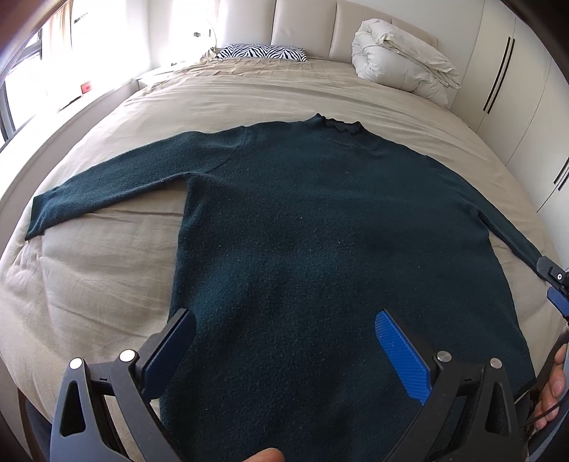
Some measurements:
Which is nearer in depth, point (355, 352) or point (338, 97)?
Point (355, 352).

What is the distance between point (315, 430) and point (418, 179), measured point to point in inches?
14.8 inches.

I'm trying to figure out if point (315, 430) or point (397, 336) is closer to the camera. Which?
Point (397, 336).

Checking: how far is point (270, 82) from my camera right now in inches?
23.5 inches.

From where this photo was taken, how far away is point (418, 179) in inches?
12.1 inches.

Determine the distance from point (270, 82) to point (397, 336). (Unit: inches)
31.4 inches.

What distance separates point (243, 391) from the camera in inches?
5.5 inches.

